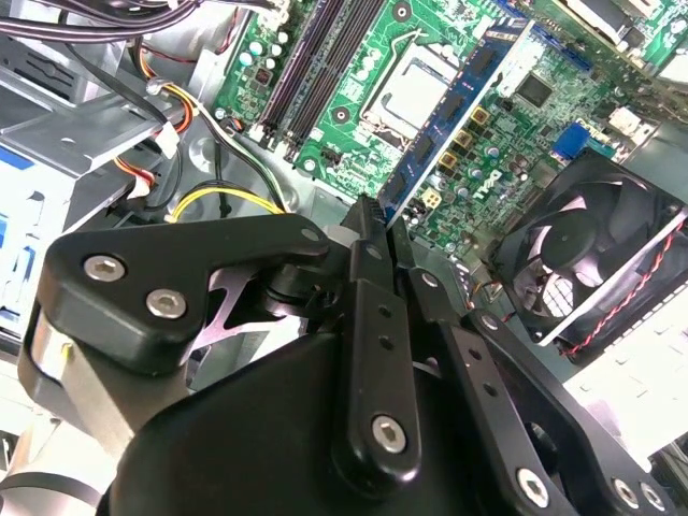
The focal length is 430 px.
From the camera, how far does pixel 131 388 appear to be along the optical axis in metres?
0.068

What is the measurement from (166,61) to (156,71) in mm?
10

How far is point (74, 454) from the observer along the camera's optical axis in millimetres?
402

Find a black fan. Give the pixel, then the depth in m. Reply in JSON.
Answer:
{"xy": [591, 259], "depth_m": 0.217}

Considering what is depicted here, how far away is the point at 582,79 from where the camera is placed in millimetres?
285

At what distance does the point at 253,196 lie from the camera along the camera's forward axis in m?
0.306

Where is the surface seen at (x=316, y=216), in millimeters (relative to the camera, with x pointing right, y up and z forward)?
(-18, 27, 296)

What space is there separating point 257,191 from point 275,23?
12.6 centimetres

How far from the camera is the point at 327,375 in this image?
0.258ft

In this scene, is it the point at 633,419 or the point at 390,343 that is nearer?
the point at 390,343

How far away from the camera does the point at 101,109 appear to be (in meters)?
0.225

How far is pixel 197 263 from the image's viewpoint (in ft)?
0.279

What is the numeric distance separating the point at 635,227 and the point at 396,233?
13.2 cm

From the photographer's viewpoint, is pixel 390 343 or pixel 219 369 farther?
pixel 219 369

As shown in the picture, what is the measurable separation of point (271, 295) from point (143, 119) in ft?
0.586

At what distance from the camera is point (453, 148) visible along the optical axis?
1.019 ft

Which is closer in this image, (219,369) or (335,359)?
(335,359)

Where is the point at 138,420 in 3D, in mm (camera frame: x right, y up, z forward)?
(-31, -25, 64)

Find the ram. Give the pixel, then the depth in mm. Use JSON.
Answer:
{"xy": [452, 119], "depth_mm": 153}
